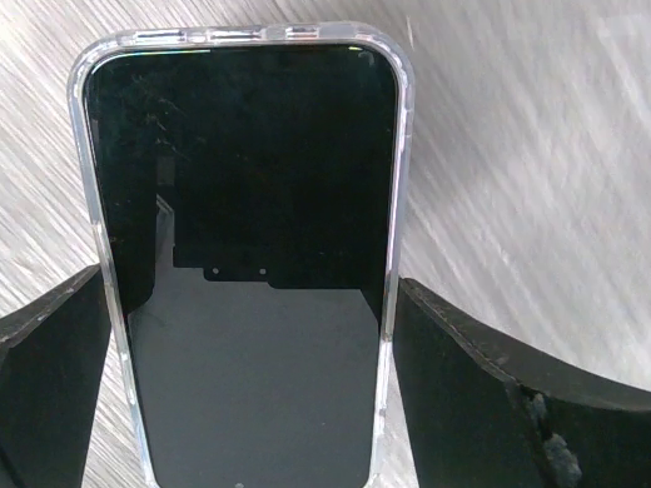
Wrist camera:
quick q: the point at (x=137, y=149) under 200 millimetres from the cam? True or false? True
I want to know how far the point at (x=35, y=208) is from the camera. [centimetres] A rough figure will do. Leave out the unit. 20
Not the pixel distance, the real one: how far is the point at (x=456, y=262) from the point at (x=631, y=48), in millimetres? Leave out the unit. 101
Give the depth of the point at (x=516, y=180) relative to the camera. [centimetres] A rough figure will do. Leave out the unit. 22
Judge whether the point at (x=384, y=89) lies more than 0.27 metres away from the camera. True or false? False
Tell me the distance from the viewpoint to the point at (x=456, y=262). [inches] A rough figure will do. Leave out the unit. 9
